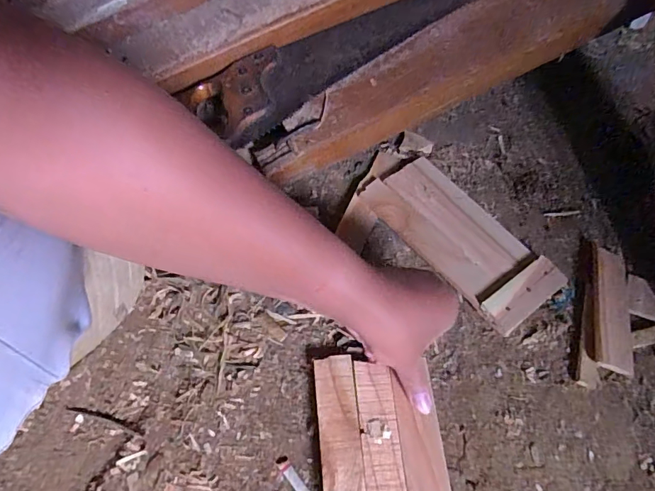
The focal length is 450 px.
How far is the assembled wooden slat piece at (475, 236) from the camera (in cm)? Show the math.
Endpoints: (393, 172), (537, 308)
Actual span ~ 22.1 cm
Span in pixels = sqrt((537 - 393)**2 + (308 - 172)**2) = 198 px
Depth = focal length * actual span / span in pixels = 450 * 22.1 / 198 = 50.2 cm
